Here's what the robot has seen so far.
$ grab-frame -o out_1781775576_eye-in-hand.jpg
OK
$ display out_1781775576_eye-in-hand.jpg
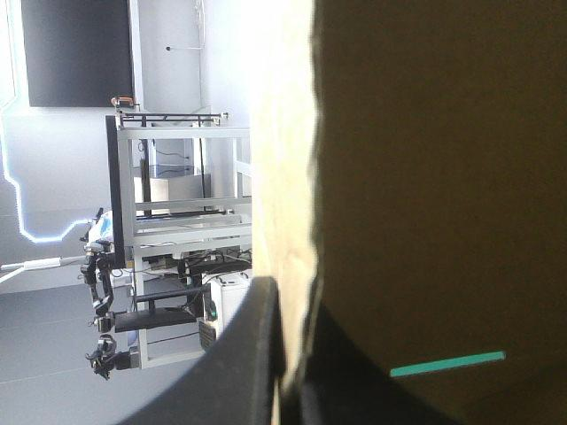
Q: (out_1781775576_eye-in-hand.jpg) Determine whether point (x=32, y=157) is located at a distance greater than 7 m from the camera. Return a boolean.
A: False
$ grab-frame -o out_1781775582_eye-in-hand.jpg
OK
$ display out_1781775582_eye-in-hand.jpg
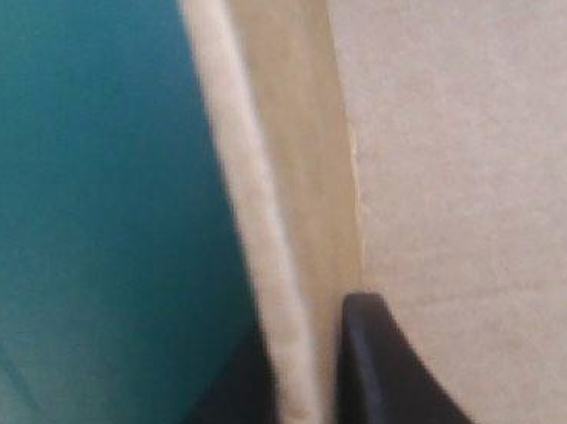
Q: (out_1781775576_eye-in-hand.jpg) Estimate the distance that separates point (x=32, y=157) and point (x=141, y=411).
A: I'd say 4.84 m.
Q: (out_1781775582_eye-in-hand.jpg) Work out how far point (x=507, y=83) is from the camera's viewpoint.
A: 0.16 m.
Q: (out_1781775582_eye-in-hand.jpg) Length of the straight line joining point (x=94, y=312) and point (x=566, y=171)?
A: About 0.11 m, straight-line.
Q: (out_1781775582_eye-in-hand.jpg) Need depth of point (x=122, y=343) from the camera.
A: Its depth is about 0.18 m.
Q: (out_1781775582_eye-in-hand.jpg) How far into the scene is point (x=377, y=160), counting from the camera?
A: 0.17 m.
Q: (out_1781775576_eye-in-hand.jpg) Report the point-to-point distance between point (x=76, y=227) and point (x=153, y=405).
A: They're about 4.91 m apart.
